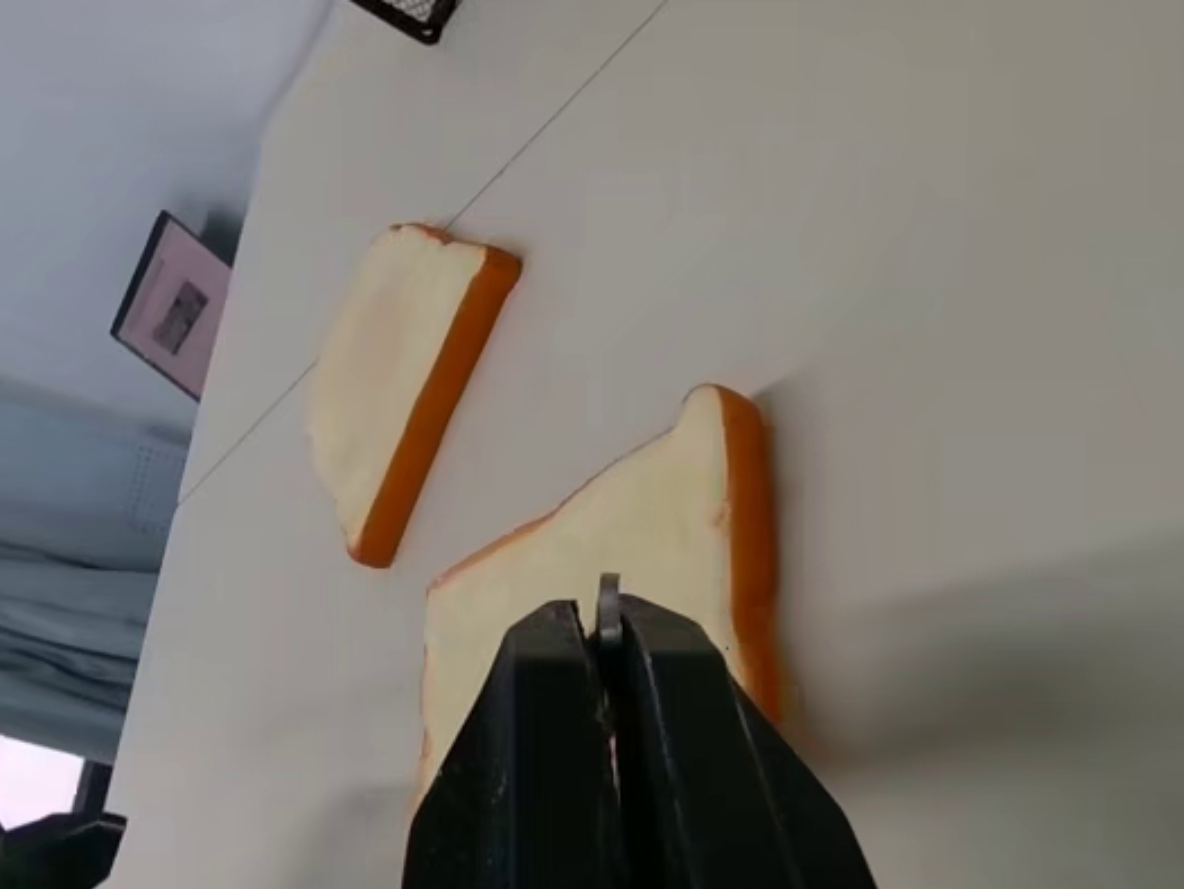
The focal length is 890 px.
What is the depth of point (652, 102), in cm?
23.3
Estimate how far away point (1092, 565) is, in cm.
10.7
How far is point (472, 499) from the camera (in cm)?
26.2
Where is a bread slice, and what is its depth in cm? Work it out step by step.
Location: (407, 339)
Endpoints: (336, 502), (453, 240)
Size in the image = √((453 − 336)² + (502 − 240)²) = 287 px
Real size ≈ 10.3 cm
Depth = focal length × real size ÷ size in the image = 890 × 10.3 ÷ 287 = 31.9 cm
